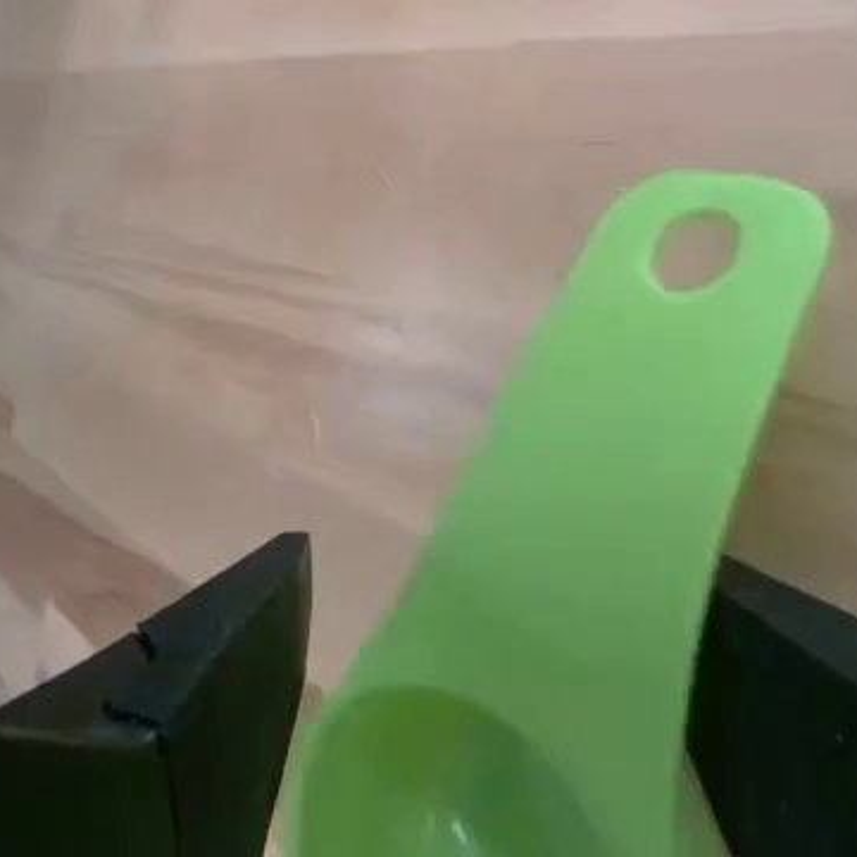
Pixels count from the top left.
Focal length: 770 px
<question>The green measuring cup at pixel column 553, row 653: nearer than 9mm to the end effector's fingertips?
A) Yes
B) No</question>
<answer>B</answer>
